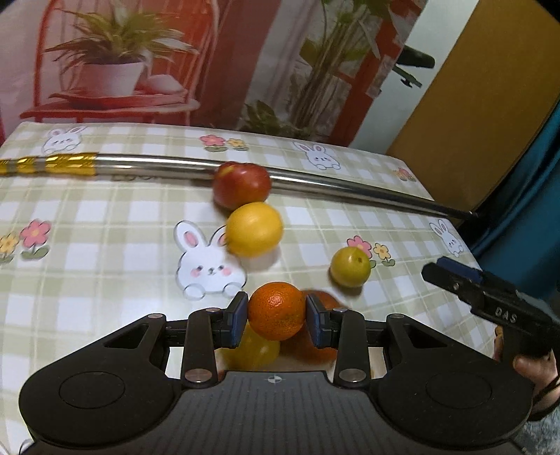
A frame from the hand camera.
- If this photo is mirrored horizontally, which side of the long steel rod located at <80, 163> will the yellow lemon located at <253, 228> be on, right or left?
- left
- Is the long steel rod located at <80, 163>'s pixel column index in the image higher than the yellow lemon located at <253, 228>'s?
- no
